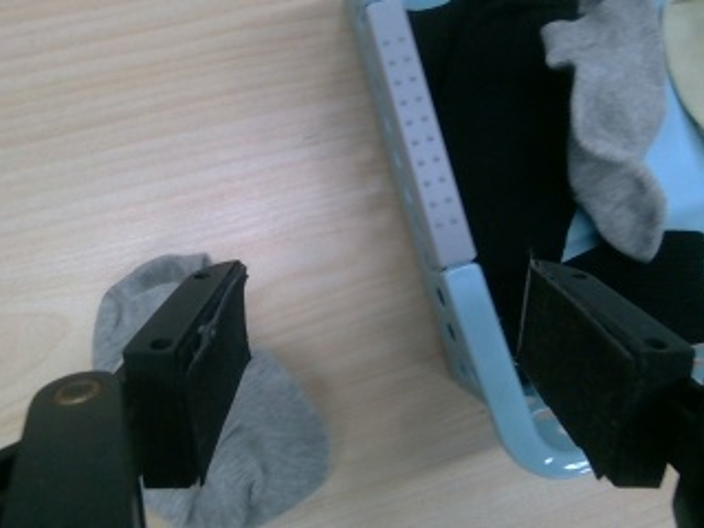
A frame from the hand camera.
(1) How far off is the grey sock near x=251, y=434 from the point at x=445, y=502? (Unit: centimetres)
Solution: Approximately 9.3 centimetres.
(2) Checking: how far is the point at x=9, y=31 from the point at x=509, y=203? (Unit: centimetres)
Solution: Approximately 22.8 centimetres.
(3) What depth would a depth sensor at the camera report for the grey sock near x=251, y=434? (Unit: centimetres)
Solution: Approximately 19.8 centimetres.
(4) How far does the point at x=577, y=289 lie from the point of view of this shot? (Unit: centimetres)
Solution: Approximately 8.8 centimetres.
